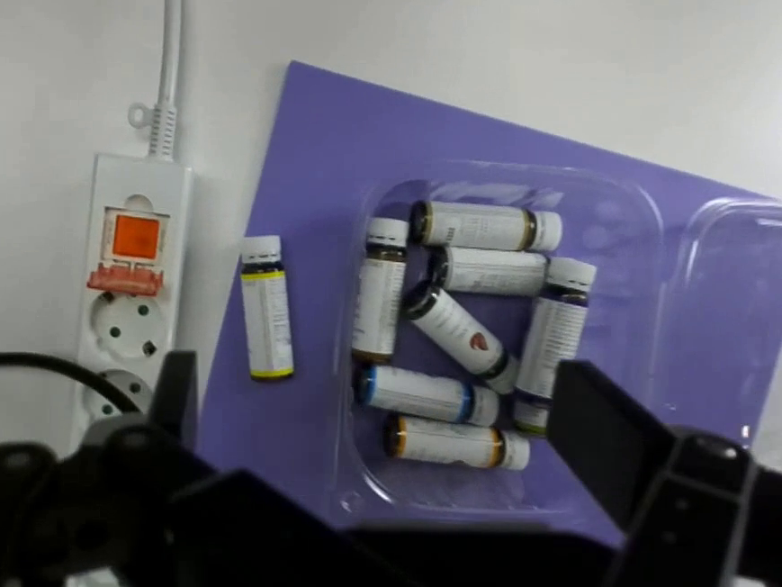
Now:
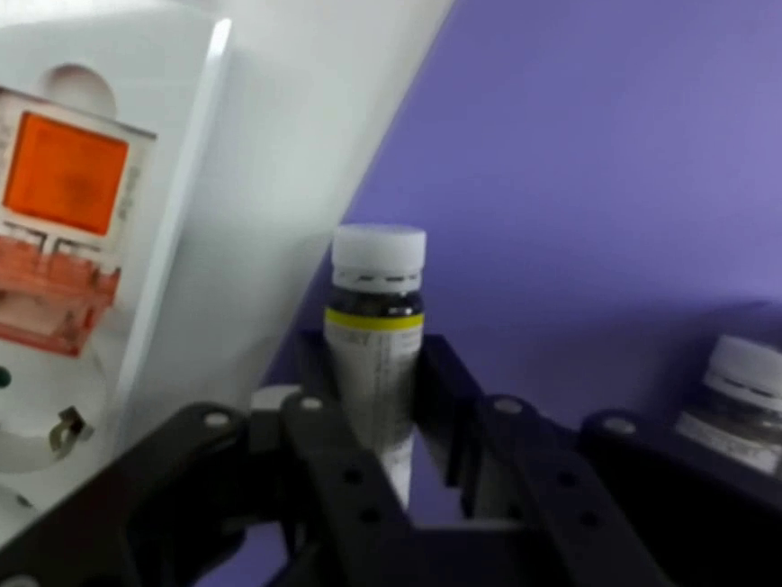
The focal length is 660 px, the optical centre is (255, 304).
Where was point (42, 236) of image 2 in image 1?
[129, 263]
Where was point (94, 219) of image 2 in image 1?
[149, 253]
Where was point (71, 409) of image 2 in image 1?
[148, 341]
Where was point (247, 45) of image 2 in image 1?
[200, 172]
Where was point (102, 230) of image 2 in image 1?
[153, 257]
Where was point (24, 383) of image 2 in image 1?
[126, 333]
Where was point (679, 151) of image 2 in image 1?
[401, 184]
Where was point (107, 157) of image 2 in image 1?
[151, 227]
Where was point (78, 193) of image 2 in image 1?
[142, 243]
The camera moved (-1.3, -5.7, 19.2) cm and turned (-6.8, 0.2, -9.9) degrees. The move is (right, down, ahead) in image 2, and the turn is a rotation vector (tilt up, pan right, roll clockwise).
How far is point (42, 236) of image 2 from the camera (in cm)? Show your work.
Same point in image 1: (129, 263)
Lens distortion: small
Corrected for the turn = (129, 263) rotated by (6.8, -0.2, 9.9) degrees = (140, 162)
Parallax in x = 140 - 42 = 98 px
Pixels from centre = 140 - 255 = -115 px
Depth = (focal length * move right - pixels from centre * move ahead) / parallax = (660 * (-1.3) - (-115) * 19.2) / 98 = (-858 - (-2208)) / 98 = 1350 / 98 = 13.8 cm
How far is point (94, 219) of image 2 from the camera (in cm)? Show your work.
Same point in image 1: (149, 253)
Lens distortion: small
Corrected for the turn = (149, 253) rotated by (6.8, -0.2, 9.9) degrees = (162, 155)
Parallax in x = 162 - 94 = 68 px
Pixels from centre = 162 - 255 = -93 px
Depth = (focal length * move right - pixels from centre * move ahead) / parallax = (660 * (-1.3) - (-93) * 19.2) / 68 = (-858 - (-1785.6)) / 68 = 927.6 / 68 = 13.6 cm
